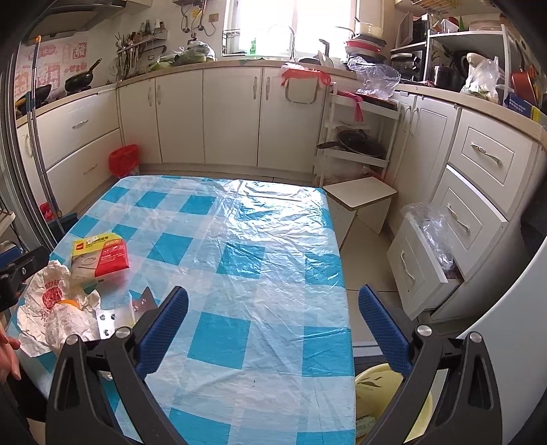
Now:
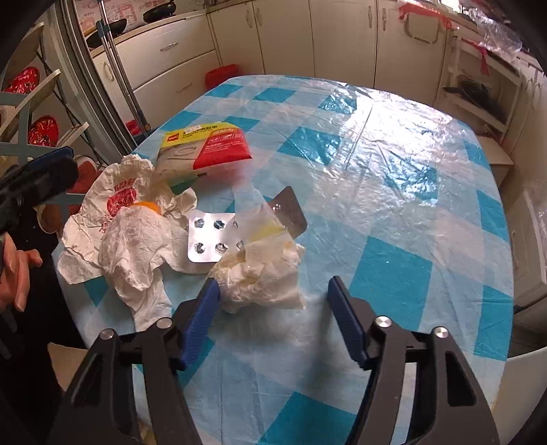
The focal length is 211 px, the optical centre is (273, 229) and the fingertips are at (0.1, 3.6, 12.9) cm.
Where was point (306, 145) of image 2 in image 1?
[166, 249]
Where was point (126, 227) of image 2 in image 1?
[61, 318]
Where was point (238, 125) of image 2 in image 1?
[122, 235]
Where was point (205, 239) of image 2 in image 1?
[107, 327]
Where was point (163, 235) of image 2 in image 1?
[84, 323]
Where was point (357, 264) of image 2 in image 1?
[195, 330]
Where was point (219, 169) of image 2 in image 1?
[110, 276]
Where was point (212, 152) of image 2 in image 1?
[105, 263]
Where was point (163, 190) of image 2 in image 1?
[79, 291]
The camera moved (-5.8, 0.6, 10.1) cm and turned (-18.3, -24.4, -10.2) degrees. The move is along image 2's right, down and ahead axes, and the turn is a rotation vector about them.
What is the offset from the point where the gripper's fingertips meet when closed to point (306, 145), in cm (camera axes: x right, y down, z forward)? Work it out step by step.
Match in image 1: (166, 249)
Lens distortion: too large to triangulate
Depth by eye ≈ 20.7 cm
Right of the camera ≈ 3.5 cm
Down from the camera ≈ -8.8 cm
From the fingertips = (right, down, depth) - fingertips = (3.5, -8.8, 20.7) - (0.1, 3.6, 12.9) = (3.4, -12.4, 7.8) cm
Would closing now pinch that exact spot? no
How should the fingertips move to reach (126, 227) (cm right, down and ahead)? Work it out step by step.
Match in image 1: (61, 318)
Lens distortion: too large to triangulate
Depth by eye ≈ 13.9 cm
Right of the camera ≈ -11.8 cm
Down from the camera ≈ -0.2 cm
From the fingertips = (right, down, depth) - fingertips = (-11.8, -0.2, 13.9) - (0.1, 3.6, 12.9) = (-11.9, -3.8, 1.0) cm
Would closing now pinch that exact spot? no
